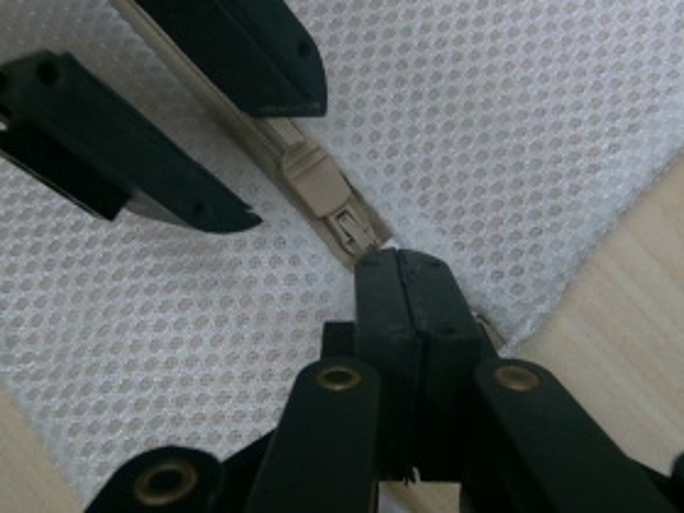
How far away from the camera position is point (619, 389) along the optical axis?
11.2 cm

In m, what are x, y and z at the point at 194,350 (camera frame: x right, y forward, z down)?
(-0.032, 0.116, 0.020)

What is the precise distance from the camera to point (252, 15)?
8.6cm

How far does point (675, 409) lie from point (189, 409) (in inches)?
4.08

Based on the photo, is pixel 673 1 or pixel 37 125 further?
pixel 673 1

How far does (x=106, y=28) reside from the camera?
0.432ft

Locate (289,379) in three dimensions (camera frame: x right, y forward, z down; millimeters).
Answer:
(-11, 114, 26)

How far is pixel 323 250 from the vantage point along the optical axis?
0.389 ft

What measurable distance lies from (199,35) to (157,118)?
0.137ft

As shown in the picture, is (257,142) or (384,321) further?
(257,142)

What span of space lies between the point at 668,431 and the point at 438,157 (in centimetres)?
7.7

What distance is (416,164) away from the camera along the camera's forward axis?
12.2cm

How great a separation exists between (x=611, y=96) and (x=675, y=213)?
0.031 metres

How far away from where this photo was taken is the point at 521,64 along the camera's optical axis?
127 mm

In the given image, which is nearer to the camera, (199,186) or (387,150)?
(199,186)

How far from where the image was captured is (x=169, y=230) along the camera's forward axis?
12.1 centimetres

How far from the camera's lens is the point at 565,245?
11.7 centimetres

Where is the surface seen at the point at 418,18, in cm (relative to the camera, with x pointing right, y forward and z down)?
(1.9, 12.8, -5.8)

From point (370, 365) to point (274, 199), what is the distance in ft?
0.222

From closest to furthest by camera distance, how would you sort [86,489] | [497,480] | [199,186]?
[497,480] < [199,186] < [86,489]

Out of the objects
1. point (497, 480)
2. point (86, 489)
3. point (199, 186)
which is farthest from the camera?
point (86, 489)

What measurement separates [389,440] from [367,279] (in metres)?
0.025

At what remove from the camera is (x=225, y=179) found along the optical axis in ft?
0.400
